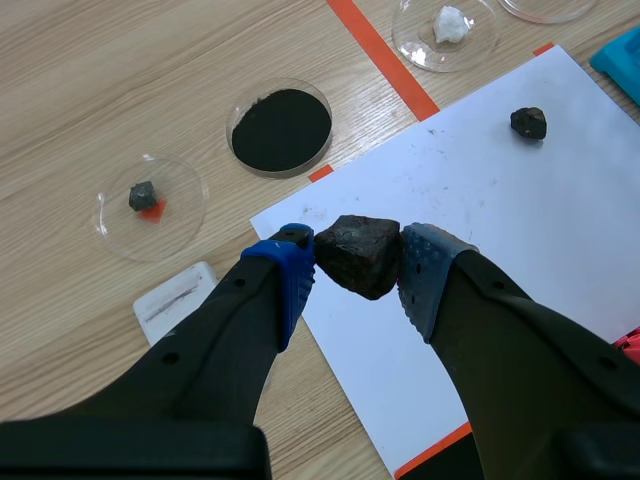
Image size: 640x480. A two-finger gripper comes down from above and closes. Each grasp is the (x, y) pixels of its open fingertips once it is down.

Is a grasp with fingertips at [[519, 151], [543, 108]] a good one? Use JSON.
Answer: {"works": true}

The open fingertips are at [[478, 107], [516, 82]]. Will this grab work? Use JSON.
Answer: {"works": false, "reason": "misses"}

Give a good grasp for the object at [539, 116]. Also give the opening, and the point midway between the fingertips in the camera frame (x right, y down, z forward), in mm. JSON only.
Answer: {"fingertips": [[481, 118], [571, 137]], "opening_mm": 69, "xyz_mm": [159, -94, 306]}

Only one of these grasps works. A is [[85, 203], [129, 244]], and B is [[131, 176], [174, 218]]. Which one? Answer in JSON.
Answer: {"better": "B", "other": "misses"}

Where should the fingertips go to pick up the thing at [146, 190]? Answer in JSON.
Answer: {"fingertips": [[127, 221], [165, 178]]}

